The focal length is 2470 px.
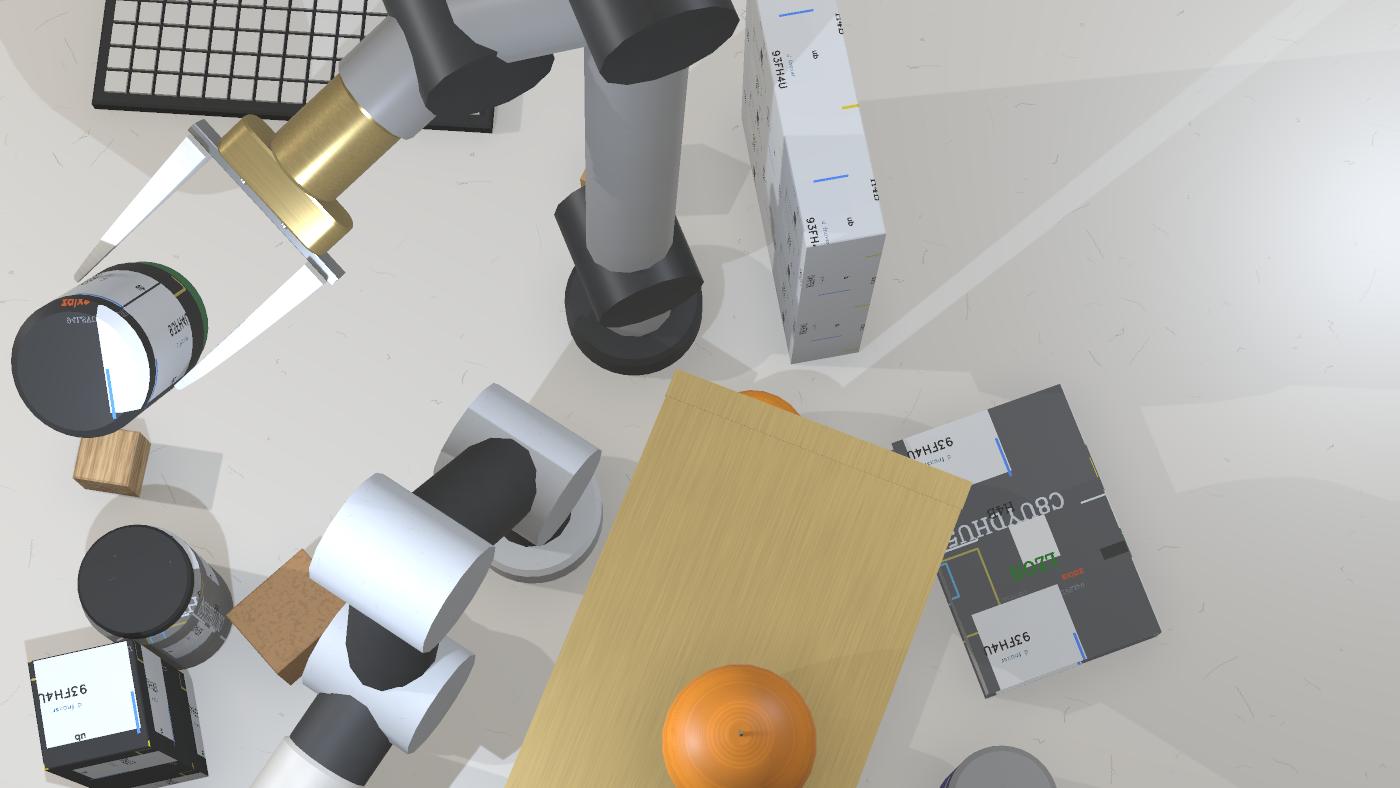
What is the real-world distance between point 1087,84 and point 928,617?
0.427 meters

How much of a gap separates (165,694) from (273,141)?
0.439 metres

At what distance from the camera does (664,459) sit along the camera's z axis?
138.8 centimetres

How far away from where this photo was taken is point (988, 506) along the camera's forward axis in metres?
1.764

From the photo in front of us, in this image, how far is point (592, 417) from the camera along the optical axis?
1.807 m

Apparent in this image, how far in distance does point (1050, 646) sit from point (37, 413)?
72.6 centimetres

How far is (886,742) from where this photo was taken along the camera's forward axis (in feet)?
5.735

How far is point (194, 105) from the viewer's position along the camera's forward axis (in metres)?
1.852

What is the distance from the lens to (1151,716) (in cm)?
175.2

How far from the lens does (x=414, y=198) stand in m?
1.849

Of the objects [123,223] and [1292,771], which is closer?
[123,223]

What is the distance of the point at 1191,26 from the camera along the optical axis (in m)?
1.883

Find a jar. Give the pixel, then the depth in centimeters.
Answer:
(109, 348), 139.1 centimeters

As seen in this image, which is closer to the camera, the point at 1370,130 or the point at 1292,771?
the point at 1292,771

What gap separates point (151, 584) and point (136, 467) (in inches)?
6.40

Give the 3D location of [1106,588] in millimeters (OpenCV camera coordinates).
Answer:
(288, 138, 1749)

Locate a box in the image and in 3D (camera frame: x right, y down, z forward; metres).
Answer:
[811, 174], at (0.070, -0.138, 1.555)

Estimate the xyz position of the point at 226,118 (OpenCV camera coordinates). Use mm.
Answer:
(-357, -208, 1864)

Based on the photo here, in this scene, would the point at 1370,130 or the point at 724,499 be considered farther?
the point at 1370,130
